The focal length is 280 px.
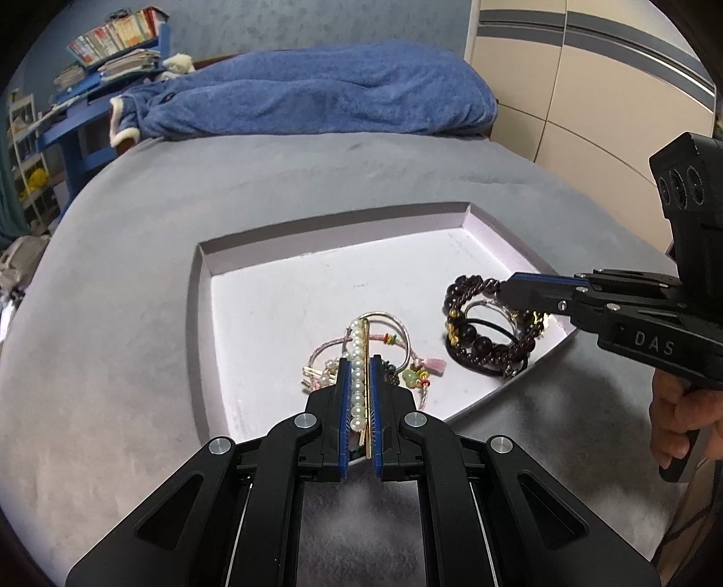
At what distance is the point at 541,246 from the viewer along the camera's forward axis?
0.32 metres

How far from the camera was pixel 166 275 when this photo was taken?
221mm

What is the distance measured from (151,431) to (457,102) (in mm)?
1083

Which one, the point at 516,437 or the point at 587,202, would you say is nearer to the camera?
the point at 516,437

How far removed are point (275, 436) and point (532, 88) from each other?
1.82 m

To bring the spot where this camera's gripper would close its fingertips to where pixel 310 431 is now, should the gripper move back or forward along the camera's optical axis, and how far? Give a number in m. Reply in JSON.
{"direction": "back", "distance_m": 0.057}

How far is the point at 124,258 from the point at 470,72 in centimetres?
118.3

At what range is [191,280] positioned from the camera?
166 millimetres

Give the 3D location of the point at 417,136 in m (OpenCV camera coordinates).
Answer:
(0.177, -0.512, 0.761)

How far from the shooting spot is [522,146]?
1.25 m

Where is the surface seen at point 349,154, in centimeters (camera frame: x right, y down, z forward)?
(-2.6, -29.5, 51.5)

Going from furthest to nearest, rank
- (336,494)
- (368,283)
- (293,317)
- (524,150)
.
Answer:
(524,150) → (368,283) → (293,317) → (336,494)

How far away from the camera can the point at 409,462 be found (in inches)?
2.57

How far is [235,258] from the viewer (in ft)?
0.72

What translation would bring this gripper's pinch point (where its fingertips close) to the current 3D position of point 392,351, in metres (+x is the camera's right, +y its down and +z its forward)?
(0.021, 0.001, 0.054)

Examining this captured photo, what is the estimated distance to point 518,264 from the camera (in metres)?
0.26

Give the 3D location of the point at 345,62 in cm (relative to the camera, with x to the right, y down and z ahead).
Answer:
(-6.2, -89.5, 77.2)

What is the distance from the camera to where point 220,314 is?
0.627 feet

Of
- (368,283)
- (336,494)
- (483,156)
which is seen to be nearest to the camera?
(336,494)

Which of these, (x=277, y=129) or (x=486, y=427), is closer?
(x=486, y=427)

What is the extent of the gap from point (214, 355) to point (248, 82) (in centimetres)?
97.0

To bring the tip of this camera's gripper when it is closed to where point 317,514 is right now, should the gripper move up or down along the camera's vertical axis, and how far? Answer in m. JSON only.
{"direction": "down", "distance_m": 0.074}

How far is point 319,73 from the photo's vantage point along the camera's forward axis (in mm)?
757

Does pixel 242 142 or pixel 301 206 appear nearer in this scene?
pixel 301 206

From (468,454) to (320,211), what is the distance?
309 millimetres

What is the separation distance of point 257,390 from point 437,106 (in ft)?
3.23

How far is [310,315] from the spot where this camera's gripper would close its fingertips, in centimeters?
8.2
